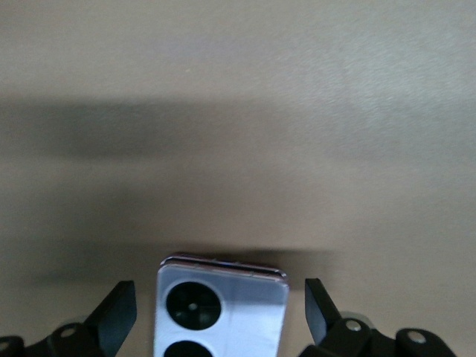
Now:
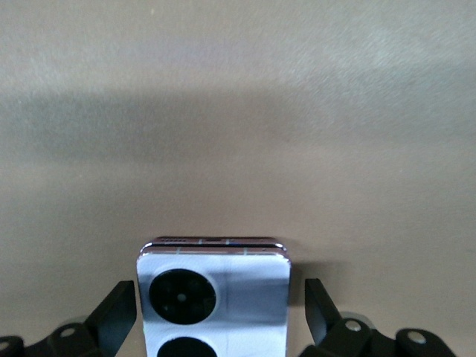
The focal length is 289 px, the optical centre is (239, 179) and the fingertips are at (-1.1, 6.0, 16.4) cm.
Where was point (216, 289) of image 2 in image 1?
[223, 303]
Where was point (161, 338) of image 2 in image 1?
[169, 340]
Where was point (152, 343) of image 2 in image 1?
[161, 343]
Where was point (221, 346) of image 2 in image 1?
[220, 352]
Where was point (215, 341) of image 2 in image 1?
[215, 347]
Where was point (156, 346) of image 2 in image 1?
[164, 346]
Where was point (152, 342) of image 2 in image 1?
[161, 342]
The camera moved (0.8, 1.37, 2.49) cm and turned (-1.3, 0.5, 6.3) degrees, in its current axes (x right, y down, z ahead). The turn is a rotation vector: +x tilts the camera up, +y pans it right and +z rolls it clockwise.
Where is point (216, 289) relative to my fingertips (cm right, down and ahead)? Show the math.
In image 1: (223, 303)
Lens distortion: small
With the camera's turn undone = (223, 303) rotated by (1.3, -0.5, -6.3) degrees = (234, 296)
Shift in x = 234 - 216 = 18 px
Pixels from centre = 234 - 239 = -5 px
Depth = (focal length · move right - pixels from centre · move ahead) / shift = (289 · 0.8 - (-5) · 2.49) / 18 = (231.2 - (-12.45)) / 18 = 243.65 / 18 = 13.5 cm
Right of the camera = (x - centre x) · depth / focal length = (216 - 239) · 13.5 / 289 = -1.1 cm
Down from the camera = (y - centre y) · depth / focal length = (289 - 179) · 13.5 / 289 = 5.1 cm
From the fingertips = (right, down, depth) - fingertips = (-1.1, 5.1, 13.5) - (-1.1, 6.0, 16.4) = (0.0, -0.9, -2.9) cm
If I closed now, would that point be between the fingertips? maybe
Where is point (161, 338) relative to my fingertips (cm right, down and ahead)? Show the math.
In image 1: (169, 340)
Lens distortion: small
With the camera's turn undone = (169, 340) rotated by (1.3, -0.5, -6.3) degrees = (185, 339)
Shift in x = 185 - 161 = 24 px
Pixels from centre = 185 - 239 = -54 px
Depth = (focal length · move right - pixels from centre · move ahead) / shift = (289 · 0.8 - (-54) · 2.49) / 24 = (231.2 - (-134.46)) / 24 = 365.66 / 24 = 15.2 cm
Right of the camera ≈ -4.2 cm
Down from the camera ≈ 8.5 cm
From the fingertips = (right, down, depth) - fingertips = (-4.2, 8.5, 15.2) - (-1.1, 6.0, 16.4) = (-3.1, 2.5, -1.2) cm
If I closed now, would that point be between the fingertips? no
